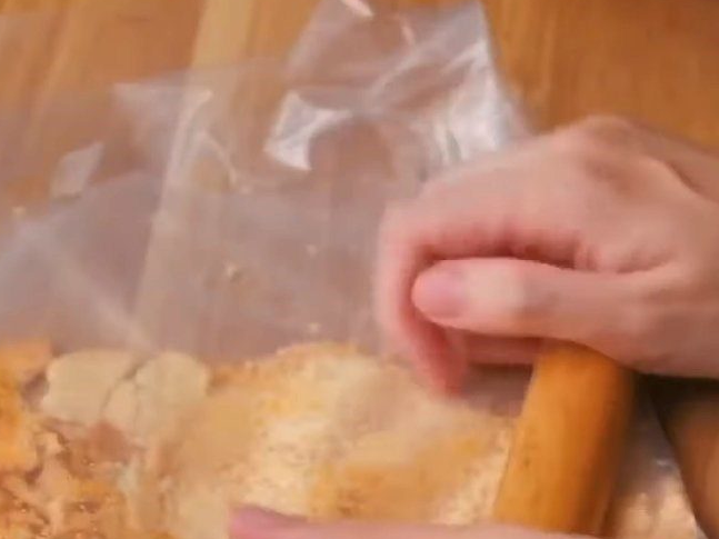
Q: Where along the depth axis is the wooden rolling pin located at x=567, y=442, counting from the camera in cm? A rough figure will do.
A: It's 45 cm away.
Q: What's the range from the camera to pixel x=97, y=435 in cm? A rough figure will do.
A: It's about 47 cm away.
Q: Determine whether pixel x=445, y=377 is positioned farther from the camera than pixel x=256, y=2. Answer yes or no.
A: no
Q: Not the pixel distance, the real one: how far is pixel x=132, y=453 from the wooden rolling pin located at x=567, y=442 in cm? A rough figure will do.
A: That's roughly 9 cm.
